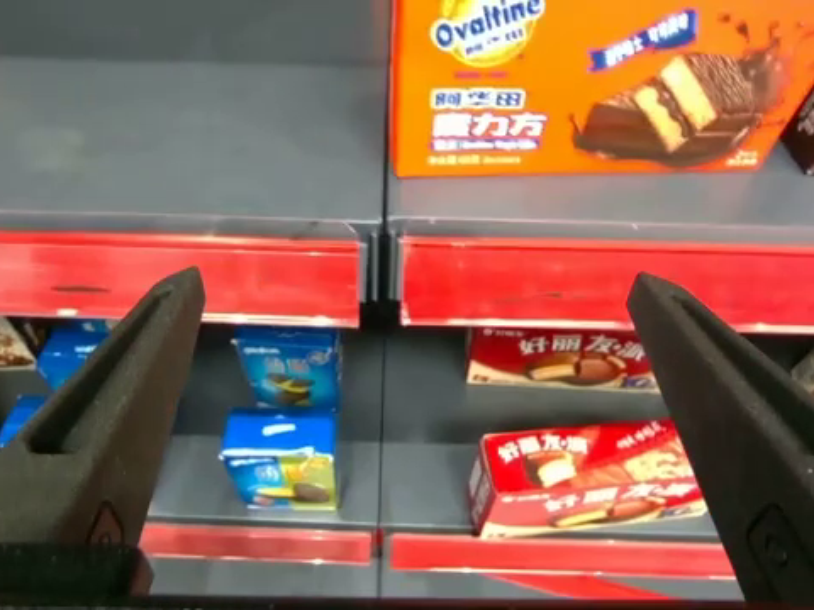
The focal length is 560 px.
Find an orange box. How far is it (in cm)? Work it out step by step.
Location: (546, 85)
Edges: (392, 88), (809, 88)
Apparent size = 809 - 392 = 417 px
Real size ~ 17.6 cm
Distance from the camera = focal length * real size / apparent size = 560 * 17.6 / 417 = 23.6 cm
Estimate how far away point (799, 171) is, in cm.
26.4
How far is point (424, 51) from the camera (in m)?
0.217
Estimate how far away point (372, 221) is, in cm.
24.5
